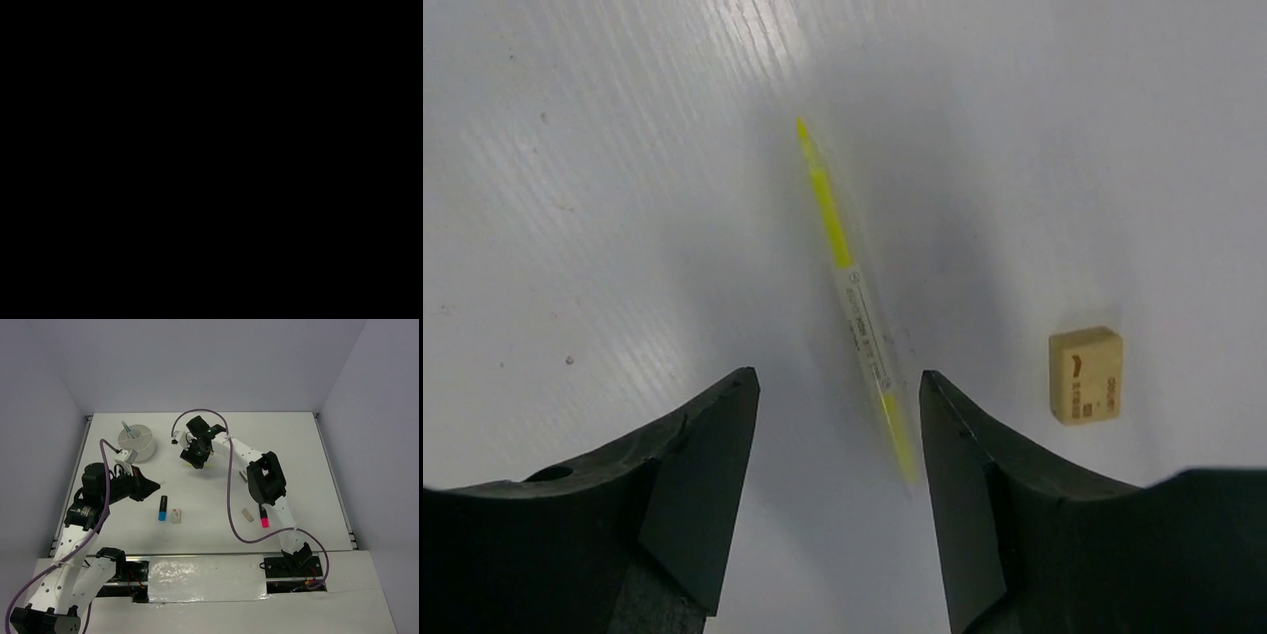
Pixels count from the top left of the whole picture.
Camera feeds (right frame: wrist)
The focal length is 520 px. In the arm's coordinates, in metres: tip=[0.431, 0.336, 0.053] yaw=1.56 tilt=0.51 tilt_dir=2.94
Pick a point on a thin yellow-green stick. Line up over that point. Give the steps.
Thin yellow-green stick: pixel (852, 297)
Spot straight below the gripper: (830, 335)
Gap right in the picture ≈ 0.007 m
Gap up in the picture ≈ 0.013 m
Picture right, in the arm's axes = (cos(yaw), sin(yaw)) = (cos(1.56), sin(1.56)) = (0.011, 1.000)
Picture up, in the arm's axes = (-sin(yaw), cos(yaw)) = (-1.000, 0.011)
Move = gap right × picture right + gap up × picture up = 0.007 × (0.011, 1.000) + 0.013 × (-1.000, 0.011) = (-0.013, 0.007) m
Target = tip + move = (0.431, 0.336) + (-0.013, 0.007) = (0.418, 0.343) m
Length of the move = √((-0.013)² + 0.007²) = 0.015 m
Already lined up (within 0.02 m)? 0.015 < 0.02, so yes
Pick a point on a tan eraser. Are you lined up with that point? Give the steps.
Tan eraser: pixel (1085, 377)
Spot straight below the gripper: (830, 335)
Gap right in the picture ≈ 0.089 m
Gap up in the picture ≈ -0.016 m
Picture right, in the arm's axes = (cos(yaw), sin(yaw)) = (cos(1.56), sin(1.56)) = (0.011, 1.000)
Picture up, in the arm's axes = (-sin(yaw), cos(yaw)) = (-1.000, 0.011)
Move = gap right × picture right + gap up × picture up = 0.089 × (0.011, 1.000) + (-0.016) × (-1.000, 0.011) = (0.017, 0.089) m
Target = tip + move = (0.431, 0.336) + (0.017, 0.089) = (0.448, 0.425) m
Length of the move = √(0.017² + 0.089²) = 0.091 m
Lined up (within 0.02 m)? 0.091 ≥ 0.02, so no
